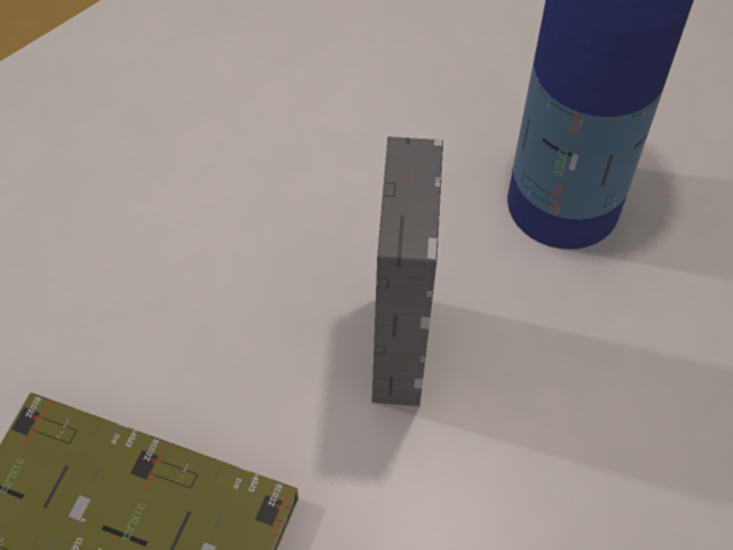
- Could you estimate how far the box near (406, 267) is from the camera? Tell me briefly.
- The box near (406, 267) has a depth from the camera of 659 mm.
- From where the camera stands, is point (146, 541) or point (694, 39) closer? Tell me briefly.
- Weighing point (146, 541) against point (694, 39) for camera distance, the nearer is point (146, 541).
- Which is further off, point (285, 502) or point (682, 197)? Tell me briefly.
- Of point (285, 502) and point (682, 197), the more remote from the camera is point (682, 197).
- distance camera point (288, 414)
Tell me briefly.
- The range from the camera to point (288, 414) is 806 mm.
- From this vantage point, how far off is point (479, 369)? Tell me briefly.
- The range from the camera to point (479, 369) is 827 mm.
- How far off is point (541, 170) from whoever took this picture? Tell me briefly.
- The estimated depth of point (541, 170) from the camera is 821 mm.
